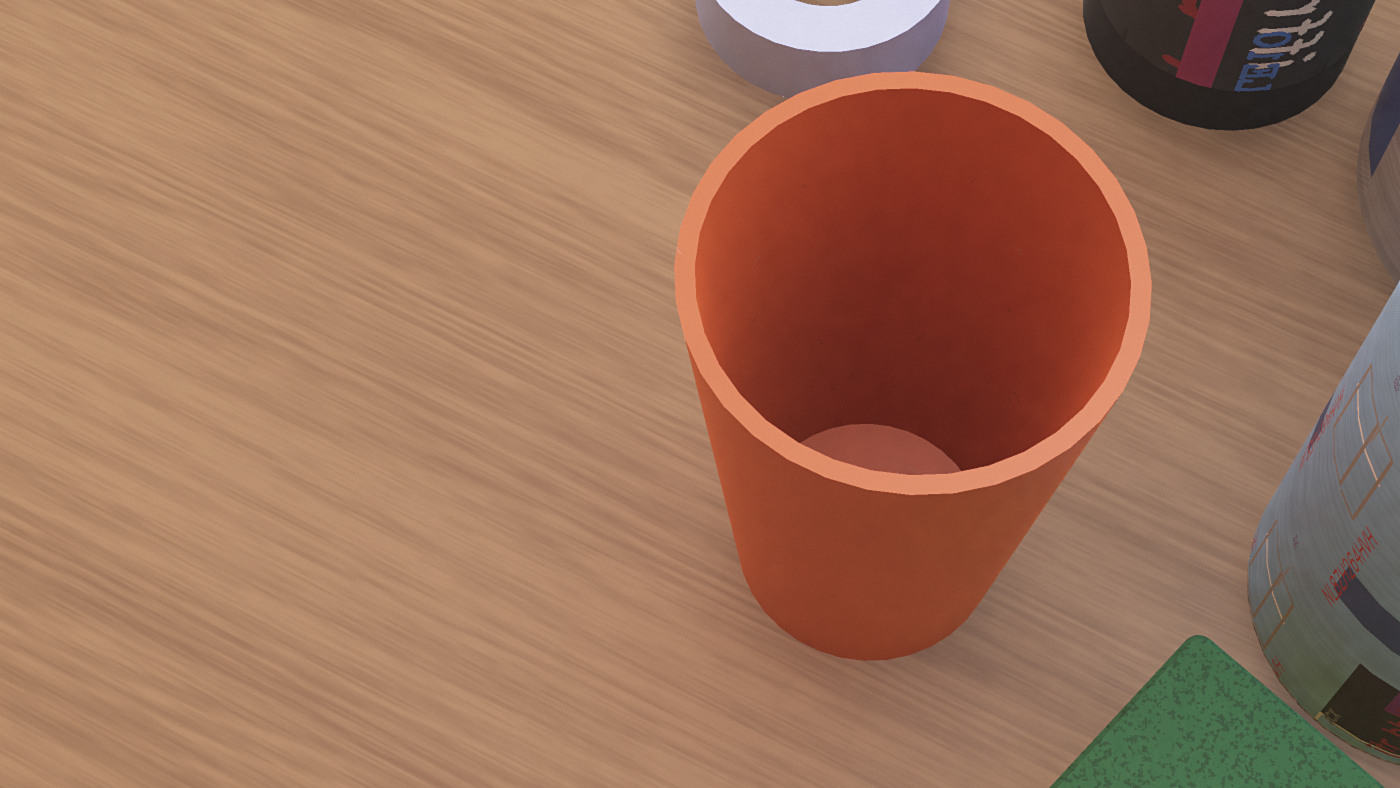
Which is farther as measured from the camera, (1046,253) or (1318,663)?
(1318,663)

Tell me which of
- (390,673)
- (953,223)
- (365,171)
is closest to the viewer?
(953,223)

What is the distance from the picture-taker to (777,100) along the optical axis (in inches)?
18.79

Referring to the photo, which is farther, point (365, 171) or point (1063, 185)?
point (365, 171)

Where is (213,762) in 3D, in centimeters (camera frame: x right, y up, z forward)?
(-8.8, -6.7, 41.9)

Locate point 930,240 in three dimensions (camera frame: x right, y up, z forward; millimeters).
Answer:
(39, 26, 387)

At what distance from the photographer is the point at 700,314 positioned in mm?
345

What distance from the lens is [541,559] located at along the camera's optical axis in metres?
0.435

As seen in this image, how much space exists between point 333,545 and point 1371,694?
18.9 centimetres

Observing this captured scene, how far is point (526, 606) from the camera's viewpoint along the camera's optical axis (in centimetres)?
43.1

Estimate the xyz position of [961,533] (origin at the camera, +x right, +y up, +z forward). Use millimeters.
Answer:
(39, -21, 349)

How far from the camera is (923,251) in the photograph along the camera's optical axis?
391 mm

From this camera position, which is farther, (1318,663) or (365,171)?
(365,171)

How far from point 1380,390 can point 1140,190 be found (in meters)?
0.132

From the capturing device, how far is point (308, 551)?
436 millimetres

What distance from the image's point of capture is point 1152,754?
0.381 metres

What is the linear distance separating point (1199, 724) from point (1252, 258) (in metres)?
0.117

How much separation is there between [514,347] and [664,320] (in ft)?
0.098

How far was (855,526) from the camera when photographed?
1.132ft

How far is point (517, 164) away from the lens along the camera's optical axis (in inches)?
18.55

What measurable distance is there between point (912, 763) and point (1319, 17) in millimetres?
160

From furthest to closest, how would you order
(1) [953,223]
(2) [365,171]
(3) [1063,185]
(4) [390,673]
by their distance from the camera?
(2) [365,171] → (4) [390,673] → (1) [953,223] → (3) [1063,185]
